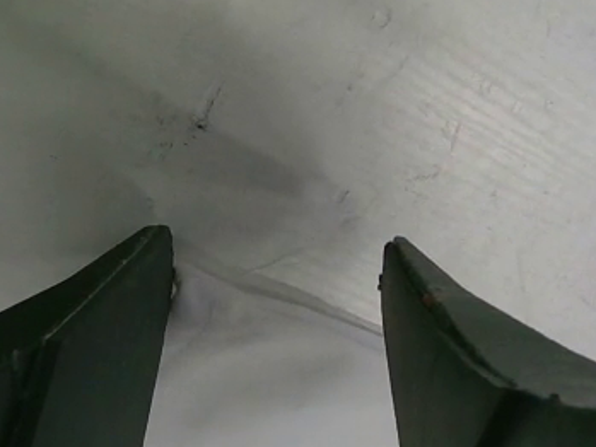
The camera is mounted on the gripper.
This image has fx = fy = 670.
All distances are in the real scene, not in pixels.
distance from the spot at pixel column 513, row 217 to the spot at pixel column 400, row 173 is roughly 0.04 m
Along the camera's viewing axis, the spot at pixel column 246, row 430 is 0.19 m out.
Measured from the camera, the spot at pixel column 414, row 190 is 0.17 m away.
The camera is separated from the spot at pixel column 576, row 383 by 0.07 m.
